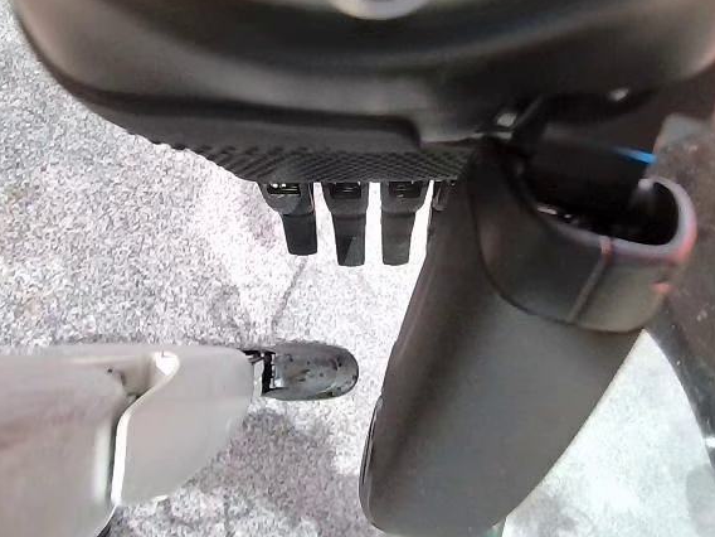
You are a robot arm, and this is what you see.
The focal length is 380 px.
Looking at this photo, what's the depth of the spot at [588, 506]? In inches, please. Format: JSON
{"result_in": 18.5}

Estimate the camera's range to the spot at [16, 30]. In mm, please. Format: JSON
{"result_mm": 513}

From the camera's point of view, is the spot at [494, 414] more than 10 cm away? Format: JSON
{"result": false}

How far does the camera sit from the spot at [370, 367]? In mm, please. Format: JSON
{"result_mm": 479}

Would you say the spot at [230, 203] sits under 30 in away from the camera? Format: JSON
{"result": true}

